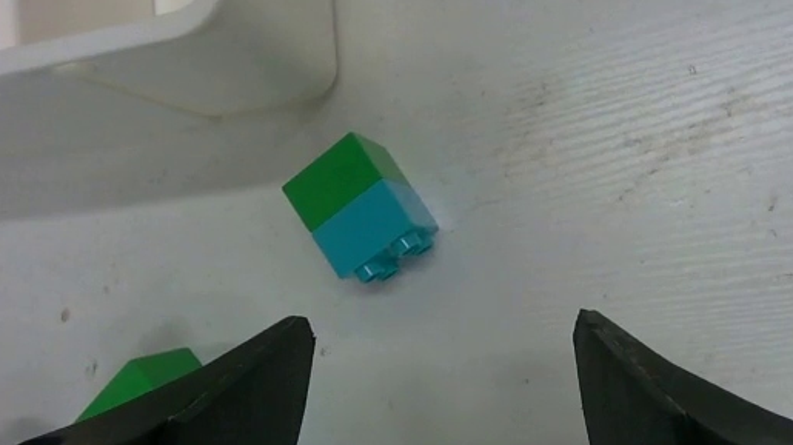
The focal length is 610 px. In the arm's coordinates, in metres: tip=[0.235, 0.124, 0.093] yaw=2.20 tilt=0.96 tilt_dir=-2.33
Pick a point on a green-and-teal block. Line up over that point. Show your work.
Green-and-teal block: pixel (361, 225)
Spot straight below the gripper: (500, 313)
Error right in the image ≈ -0.040 m
Error up in the image ≈ 0.030 m
Image right, in the arm's axes = (cos(yaw), sin(yaw)) = (cos(2.20), sin(2.20)) = (-0.589, 0.808)
Image up, in the arm's axes = (-sin(yaw), cos(yaw)) = (-0.808, -0.589)
Move = error right * image right + error up * image up = -0.040 * (-0.589, 0.808) + 0.030 * (-0.808, -0.589) = (-0.001, -0.050) m
Goal = tip + move = (0.235, 0.124) + (-0.001, -0.050) = (0.234, 0.074) m
Distance to move = sqrt((-0.001)^2 + (-0.050)^2) = 0.050 m
Lined up before the move (within 0.02 m)? 0.050 >= 0.02, so no
